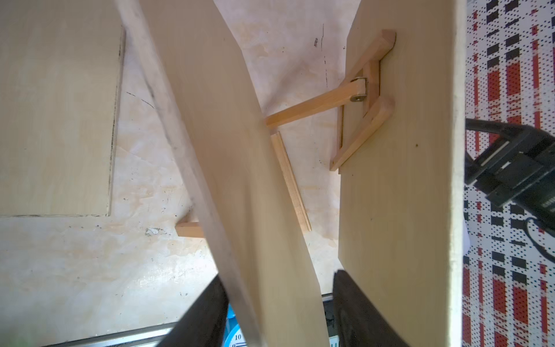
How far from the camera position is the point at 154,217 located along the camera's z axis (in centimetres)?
34.7

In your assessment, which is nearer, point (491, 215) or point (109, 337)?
point (109, 337)

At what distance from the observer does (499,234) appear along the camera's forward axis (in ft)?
1.511

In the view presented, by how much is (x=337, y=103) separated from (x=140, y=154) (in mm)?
335

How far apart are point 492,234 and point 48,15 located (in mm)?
969

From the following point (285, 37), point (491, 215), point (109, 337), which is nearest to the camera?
point (109, 337)

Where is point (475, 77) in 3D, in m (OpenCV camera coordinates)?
(0.517, -0.235, 0.516)

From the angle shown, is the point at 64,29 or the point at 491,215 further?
the point at 491,215

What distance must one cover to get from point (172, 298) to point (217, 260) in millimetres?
372

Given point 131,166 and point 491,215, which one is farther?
point 491,215

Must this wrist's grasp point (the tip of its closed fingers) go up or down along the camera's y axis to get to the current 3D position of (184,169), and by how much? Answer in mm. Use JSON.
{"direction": "up", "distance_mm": 51}

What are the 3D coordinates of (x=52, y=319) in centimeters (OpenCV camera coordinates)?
(-35.2, 21.3, 30.0)

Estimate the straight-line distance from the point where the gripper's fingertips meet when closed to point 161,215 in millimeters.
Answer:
334

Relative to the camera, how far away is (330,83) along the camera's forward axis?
47.4 cm

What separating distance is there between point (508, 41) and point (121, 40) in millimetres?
824

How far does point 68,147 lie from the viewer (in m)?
0.307

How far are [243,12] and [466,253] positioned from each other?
780 millimetres

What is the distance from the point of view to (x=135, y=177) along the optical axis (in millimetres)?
338

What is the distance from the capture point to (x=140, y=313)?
33.7cm

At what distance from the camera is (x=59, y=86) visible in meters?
0.306

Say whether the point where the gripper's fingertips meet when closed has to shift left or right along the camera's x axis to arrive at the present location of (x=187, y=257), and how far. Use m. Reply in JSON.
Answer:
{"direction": "left", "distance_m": 0.173}

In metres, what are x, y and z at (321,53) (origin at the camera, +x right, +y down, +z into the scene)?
(0.097, -0.265, 0.467)

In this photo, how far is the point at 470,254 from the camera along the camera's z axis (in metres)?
0.512

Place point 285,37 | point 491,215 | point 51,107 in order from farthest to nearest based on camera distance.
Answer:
point 491,215 > point 285,37 > point 51,107

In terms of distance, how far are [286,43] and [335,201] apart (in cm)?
35.9

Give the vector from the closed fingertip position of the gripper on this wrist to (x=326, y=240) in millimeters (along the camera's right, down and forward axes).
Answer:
(109, 101, 363)

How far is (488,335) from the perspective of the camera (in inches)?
18.78
